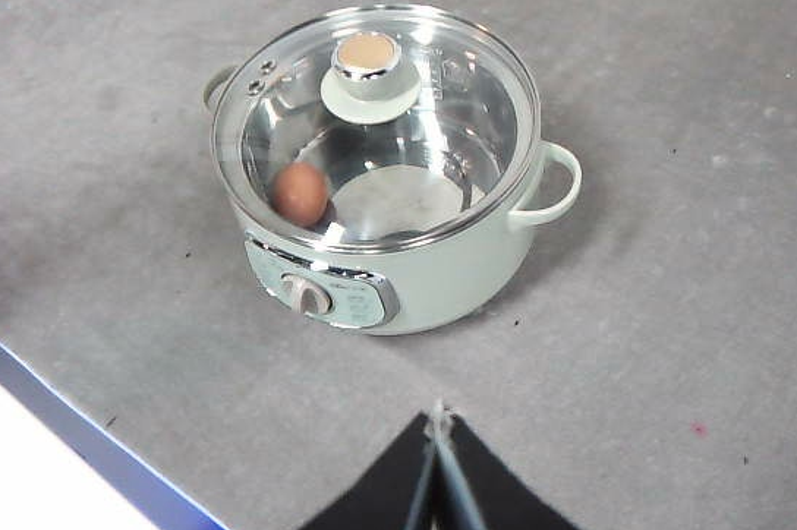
Query: I'm about to grab the pot. How wide is it in cm?
Result: 23.3
Query: How far is the reddish-brown egg @ (302, 192) to the pot @ (381, 170) in cm?
Result: 9.8
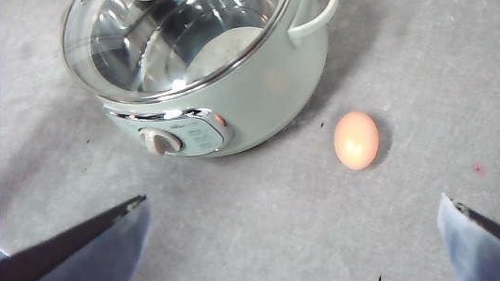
Query: I'm about to grab the egg. How wide is it in cm?
Result: 4.3
